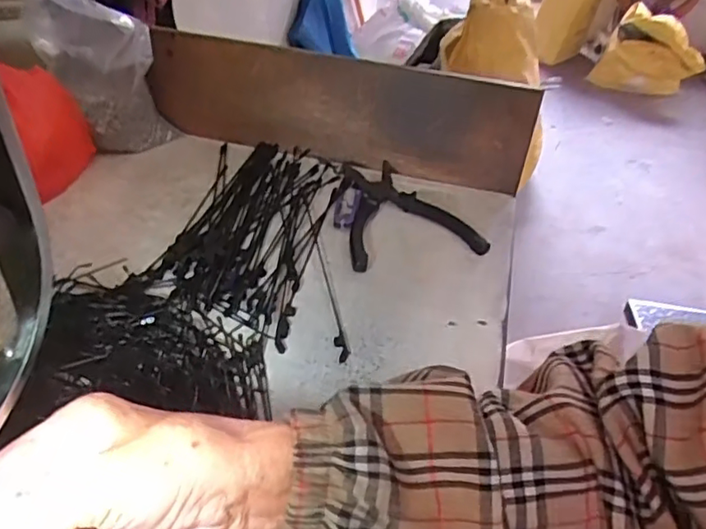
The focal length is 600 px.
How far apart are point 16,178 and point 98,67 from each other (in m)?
0.421

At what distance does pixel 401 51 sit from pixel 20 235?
249.0cm

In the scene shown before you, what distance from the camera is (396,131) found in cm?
63.1

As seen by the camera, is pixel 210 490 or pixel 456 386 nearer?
pixel 210 490

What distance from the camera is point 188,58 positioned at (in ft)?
2.082

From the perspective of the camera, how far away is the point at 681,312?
1638 millimetres

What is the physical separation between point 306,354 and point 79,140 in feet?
1.137

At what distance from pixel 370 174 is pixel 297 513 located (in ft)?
1.507

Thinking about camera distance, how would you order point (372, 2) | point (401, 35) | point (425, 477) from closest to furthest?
point (425, 477) → point (401, 35) → point (372, 2)

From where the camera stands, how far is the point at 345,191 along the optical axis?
60.1 centimetres

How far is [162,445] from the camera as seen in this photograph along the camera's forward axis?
24.0 cm

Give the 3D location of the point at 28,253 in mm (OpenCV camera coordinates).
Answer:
(-136, -5, 252)

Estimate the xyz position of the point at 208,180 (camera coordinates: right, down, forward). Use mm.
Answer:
(-144, -84, 601)

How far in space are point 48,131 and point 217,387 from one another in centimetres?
33.1

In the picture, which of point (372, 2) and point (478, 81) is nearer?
point (478, 81)

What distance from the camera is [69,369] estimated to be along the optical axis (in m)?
0.387

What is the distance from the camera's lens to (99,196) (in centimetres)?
56.6

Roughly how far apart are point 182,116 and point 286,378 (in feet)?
1.321

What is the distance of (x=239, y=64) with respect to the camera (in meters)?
0.613

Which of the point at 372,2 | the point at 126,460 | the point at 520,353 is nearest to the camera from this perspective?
the point at 126,460

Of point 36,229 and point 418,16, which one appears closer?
point 36,229

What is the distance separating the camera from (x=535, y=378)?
348mm

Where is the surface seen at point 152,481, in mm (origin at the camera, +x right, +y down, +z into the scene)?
(-79, 85, 235)
